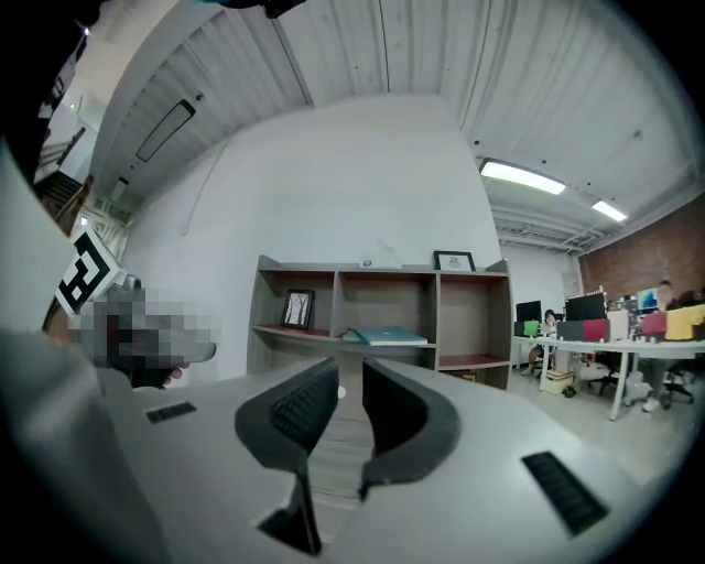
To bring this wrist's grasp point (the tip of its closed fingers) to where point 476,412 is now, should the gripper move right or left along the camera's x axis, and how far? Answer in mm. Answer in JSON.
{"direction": "right", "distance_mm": 50}

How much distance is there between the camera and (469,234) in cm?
59.8

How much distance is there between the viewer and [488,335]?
497mm

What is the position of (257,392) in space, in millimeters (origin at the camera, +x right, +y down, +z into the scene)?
(-43, 51, 60)

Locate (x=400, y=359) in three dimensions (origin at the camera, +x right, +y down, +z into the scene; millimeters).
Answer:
(167, 285, 547)

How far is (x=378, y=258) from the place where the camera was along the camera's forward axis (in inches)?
20.66

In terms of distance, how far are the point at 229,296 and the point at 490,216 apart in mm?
1307

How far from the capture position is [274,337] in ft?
2.103

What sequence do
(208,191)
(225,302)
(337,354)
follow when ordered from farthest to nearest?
(208,191) > (225,302) > (337,354)

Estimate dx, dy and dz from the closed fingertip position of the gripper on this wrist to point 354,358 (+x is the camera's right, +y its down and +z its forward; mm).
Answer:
(10, 237, 468)

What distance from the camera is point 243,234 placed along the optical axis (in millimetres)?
800

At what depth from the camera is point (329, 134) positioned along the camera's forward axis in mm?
872

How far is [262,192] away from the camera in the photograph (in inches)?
33.34

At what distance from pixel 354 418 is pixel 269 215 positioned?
1010mm

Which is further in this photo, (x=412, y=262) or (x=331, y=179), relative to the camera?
(x=331, y=179)

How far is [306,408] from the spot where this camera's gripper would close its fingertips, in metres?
0.040

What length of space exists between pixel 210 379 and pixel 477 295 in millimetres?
1336

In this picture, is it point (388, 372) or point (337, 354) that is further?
point (337, 354)

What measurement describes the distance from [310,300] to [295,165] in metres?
0.805

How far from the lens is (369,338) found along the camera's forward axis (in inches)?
15.74

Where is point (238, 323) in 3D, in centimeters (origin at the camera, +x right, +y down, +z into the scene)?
(-54.9, 21.0, 69.2)

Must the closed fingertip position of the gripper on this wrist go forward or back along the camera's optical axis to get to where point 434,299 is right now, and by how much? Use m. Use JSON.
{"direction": "forward", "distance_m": 0.364}

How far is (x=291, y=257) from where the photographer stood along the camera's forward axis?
710 millimetres

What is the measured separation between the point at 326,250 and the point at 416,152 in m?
0.717

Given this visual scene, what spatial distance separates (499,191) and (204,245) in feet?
11.041

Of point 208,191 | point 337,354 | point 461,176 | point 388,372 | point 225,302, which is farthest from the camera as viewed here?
point 208,191

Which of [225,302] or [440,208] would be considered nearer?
[440,208]
